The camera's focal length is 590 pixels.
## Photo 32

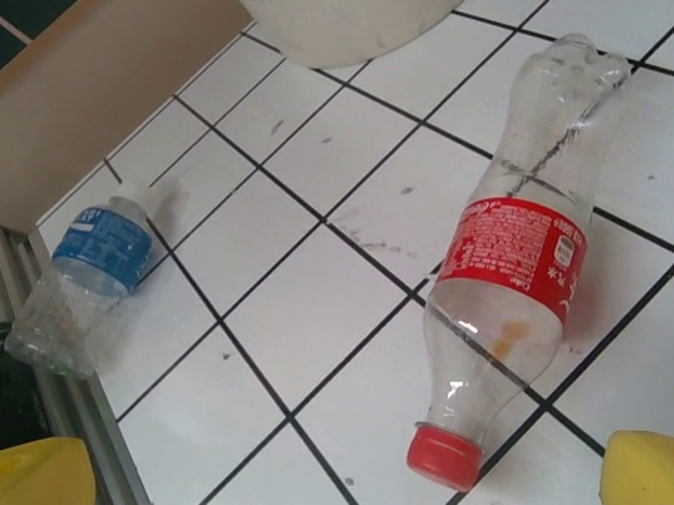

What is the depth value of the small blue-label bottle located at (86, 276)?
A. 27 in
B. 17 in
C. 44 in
B. 17 in
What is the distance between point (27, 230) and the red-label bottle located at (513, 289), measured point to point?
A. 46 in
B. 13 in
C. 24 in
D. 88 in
C. 24 in
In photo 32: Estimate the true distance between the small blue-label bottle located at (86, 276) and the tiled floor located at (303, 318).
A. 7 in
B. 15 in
A. 7 in
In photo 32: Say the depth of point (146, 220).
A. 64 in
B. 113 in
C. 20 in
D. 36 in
C. 20 in
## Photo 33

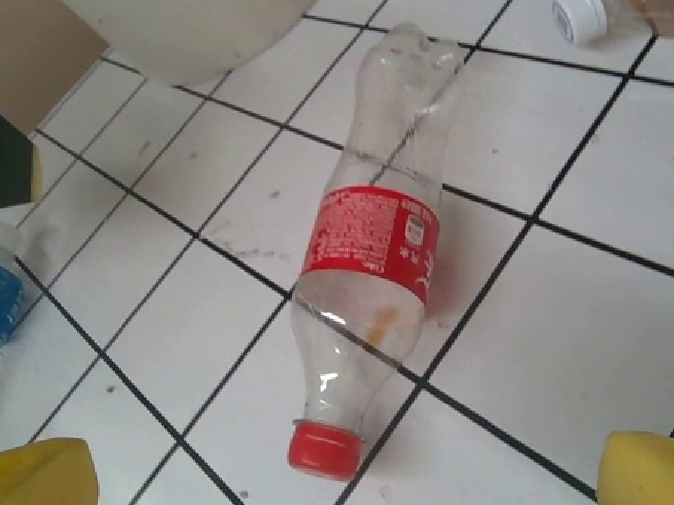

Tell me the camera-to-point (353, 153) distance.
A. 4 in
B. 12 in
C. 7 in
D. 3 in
B. 12 in
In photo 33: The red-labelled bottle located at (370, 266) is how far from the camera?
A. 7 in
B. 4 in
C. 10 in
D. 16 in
C. 10 in
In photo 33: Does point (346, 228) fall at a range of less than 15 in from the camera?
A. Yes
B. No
A. Yes
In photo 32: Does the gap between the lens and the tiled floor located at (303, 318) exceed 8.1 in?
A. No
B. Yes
B. Yes
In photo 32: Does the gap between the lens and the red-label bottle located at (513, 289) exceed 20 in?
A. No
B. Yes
A. No
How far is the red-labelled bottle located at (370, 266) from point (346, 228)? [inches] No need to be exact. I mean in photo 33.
1 in
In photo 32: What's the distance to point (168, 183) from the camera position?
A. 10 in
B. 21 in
B. 21 in
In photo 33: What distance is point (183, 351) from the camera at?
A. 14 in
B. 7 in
A. 14 in
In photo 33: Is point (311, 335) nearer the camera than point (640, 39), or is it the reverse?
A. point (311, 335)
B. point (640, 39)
A. point (311, 335)
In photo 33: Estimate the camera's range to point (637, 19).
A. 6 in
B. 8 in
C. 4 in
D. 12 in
D. 12 in
